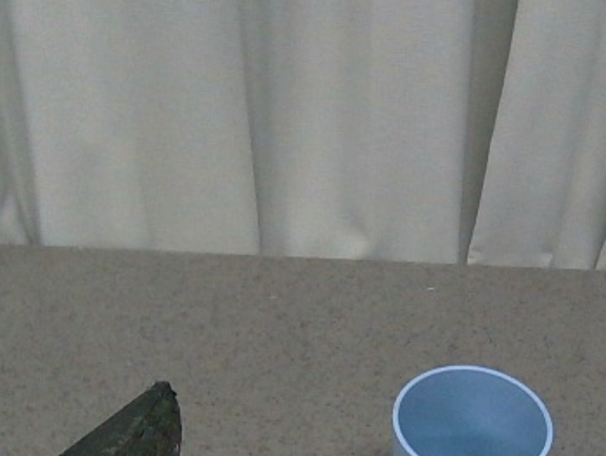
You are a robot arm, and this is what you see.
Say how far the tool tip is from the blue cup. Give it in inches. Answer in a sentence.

I'd put it at 11.7 inches.

